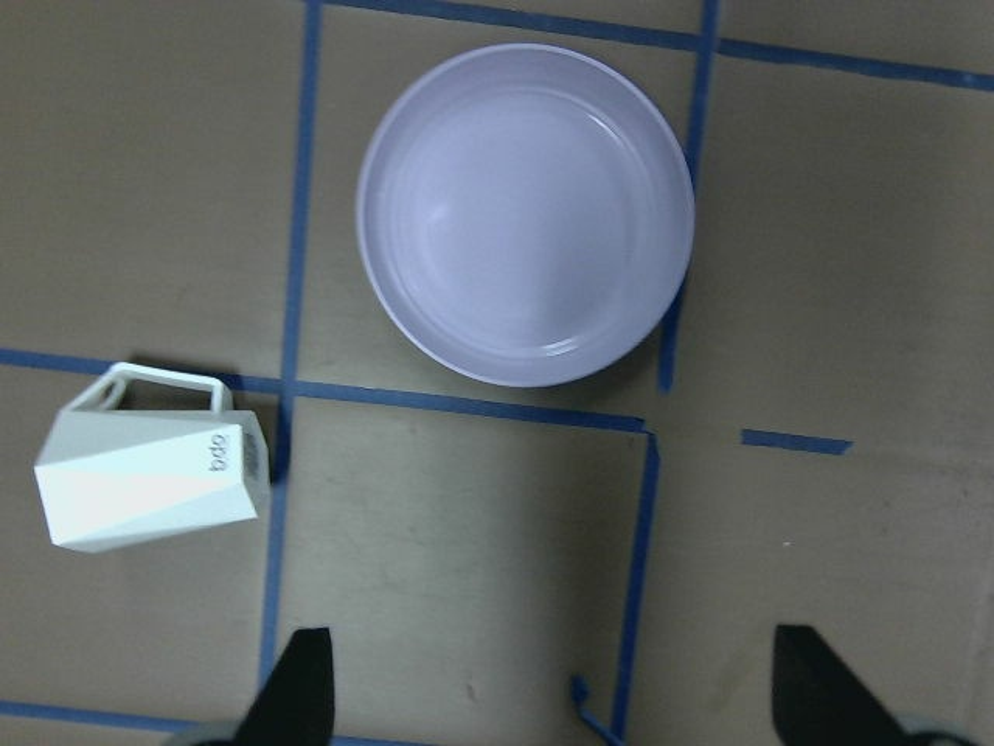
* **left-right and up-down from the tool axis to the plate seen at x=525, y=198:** Right by 0.003 m / up by 0.137 m.
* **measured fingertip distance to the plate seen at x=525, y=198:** 0.332 m.
